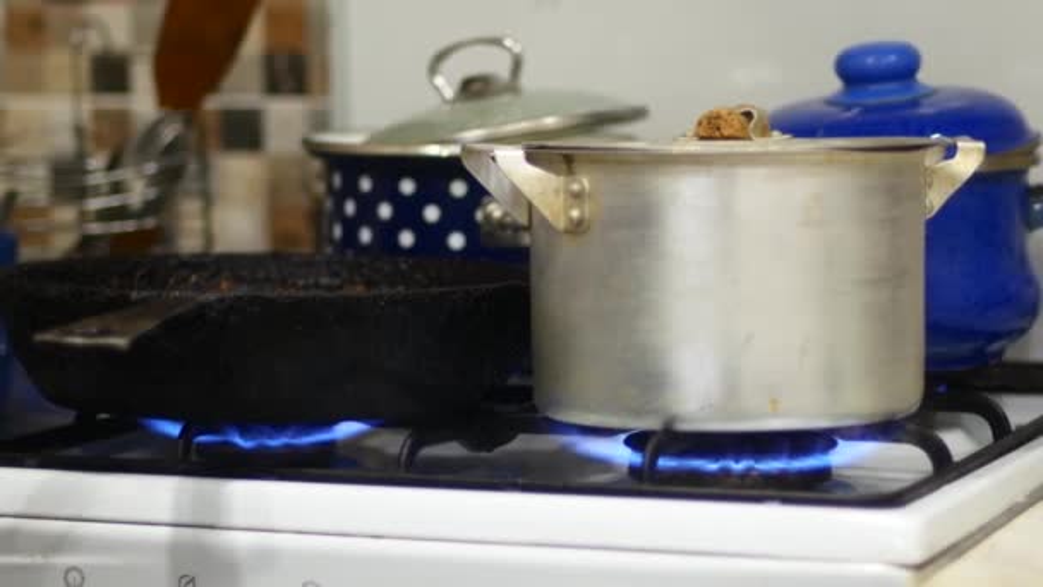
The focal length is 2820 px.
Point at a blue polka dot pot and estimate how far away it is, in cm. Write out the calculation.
Pixel: (428, 163)
Endpoints: (328, 232), (589, 91)
Span in pixels = √((589 − 328)² + (232 − 91)²) = 297 px
Actual span ≈ 20.4 cm
Distance from the camera = focal length × actual span ÷ span in pixels = 2820 × 20.4 ÷ 297 = 193.7 cm
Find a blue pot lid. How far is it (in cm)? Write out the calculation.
Pixel: (901, 103)
Endpoints: (777, 110), (1035, 131)
Span in pixels = √((1035 − 777)² + (131 − 110)²) = 259 px
Actual span ≈ 16.7 cm
Distance from the camera = focal length × actual span ÷ span in pixels = 2820 × 16.7 ÷ 259 = 181.8 cm
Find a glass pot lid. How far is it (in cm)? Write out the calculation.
Pixel: (501, 105)
Endpoints: (367, 139), (645, 108)
Span in pixels = √((645 − 367)² + (139 − 108)²) = 280 px
Actual span ≈ 19.3 cm
Distance from the camera = focal length × actual span ÷ span in pixels = 2820 × 19.3 ÷ 280 = 194.4 cm
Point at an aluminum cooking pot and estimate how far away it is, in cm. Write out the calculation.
Pixel: (724, 277)
Endpoints: (534, 277), (920, 277)
Span in pixels = 920 − 534 = 386 px
Actual span ≈ 21.2 cm
Distance from the camera = focal length × actual span ÷ span in pixels = 2820 × 21.2 ÷ 386 = 154.9 cm
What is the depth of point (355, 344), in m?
1.614
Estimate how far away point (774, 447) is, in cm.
159.5
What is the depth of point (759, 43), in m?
2.119
